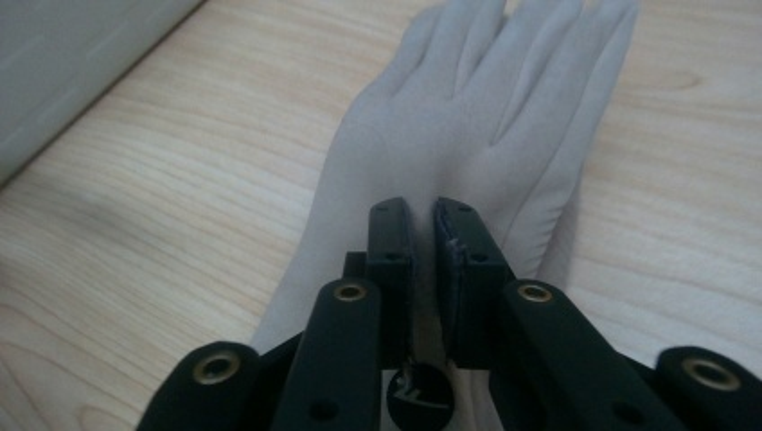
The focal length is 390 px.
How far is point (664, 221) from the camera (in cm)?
13.9
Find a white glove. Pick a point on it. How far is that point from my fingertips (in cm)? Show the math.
Where the fingertips would meet: pixel (411, 237), depth: about 11.2 cm
White glove: pixel (466, 130), depth: about 10.2 cm
Ahead = object depth - fingertip depth = 10.2 - 11.2 = -1.0 cm
Right of the fingertips: about 1.4 cm
Down from the fingertips: about -2.9 cm
Total distance = sqrt(ahead^2 + right^2 + down^2) = sqrt((-1.0)^2 + 1.4^2 + (-2.9)^2) = 3.4 cm
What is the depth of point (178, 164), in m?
0.183
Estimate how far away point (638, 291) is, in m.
0.129
